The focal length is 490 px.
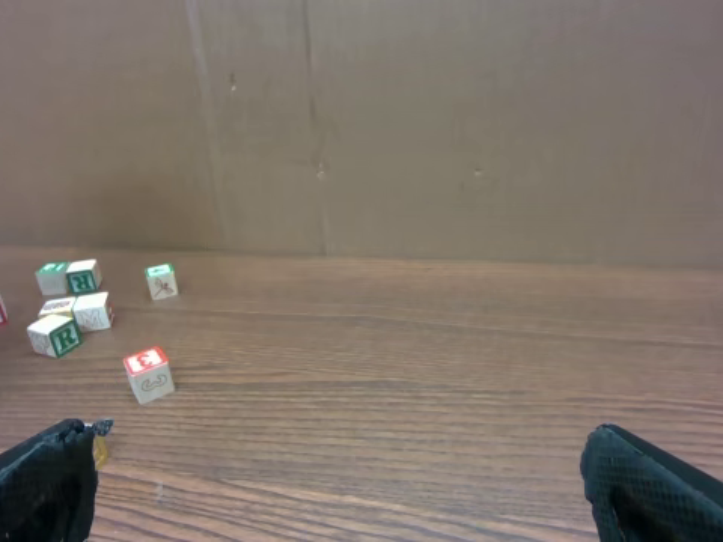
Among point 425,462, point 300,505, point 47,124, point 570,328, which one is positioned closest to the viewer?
point 300,505

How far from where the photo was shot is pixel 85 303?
496 mm

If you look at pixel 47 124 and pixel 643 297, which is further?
pixel 47 124

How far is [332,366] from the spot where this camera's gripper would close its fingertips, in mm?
342

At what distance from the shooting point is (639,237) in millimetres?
567

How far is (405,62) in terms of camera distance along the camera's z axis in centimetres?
53.8

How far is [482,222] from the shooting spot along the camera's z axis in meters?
0.598

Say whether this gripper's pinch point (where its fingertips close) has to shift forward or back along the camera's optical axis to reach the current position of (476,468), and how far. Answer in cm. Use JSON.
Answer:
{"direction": "forward", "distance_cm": 22.9}

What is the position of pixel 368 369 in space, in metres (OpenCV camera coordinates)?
(0.006, 0.086, 0.426)

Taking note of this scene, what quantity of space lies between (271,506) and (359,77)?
449 millimetres

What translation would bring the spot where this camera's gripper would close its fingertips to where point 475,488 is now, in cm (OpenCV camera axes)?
(7.4, 10.3, 21.4)

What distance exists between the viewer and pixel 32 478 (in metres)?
0.071

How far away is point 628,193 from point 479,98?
198mm

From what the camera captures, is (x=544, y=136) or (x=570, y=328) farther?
(x=544, y=136)

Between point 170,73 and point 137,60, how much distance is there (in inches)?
1.83

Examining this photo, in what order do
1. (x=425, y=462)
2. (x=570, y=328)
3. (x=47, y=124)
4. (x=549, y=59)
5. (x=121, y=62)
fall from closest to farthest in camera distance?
1. (x=425, y=462)
2. (x=570, y=328)
3. (x=549, y=59)
4. (x=121, y=62)
5. (x=47, y=124)

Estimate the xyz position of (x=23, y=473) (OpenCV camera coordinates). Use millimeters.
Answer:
(-50, 30, 70)

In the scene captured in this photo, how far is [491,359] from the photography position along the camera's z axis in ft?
1.417

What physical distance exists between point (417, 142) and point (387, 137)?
36 millimetres

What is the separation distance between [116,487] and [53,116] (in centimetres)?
56.2

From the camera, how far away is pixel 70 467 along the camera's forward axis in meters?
0.079

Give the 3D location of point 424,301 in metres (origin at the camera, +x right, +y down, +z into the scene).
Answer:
(0.068, 0.033, 0.531)

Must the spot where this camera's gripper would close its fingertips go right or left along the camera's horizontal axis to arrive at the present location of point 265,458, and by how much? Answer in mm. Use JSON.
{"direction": "left", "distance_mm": 64}

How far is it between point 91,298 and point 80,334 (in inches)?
1.60

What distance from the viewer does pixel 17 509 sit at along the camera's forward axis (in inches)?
2.65

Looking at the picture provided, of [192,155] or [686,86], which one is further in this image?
[192,155]

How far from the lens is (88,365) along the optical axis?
0.447 m
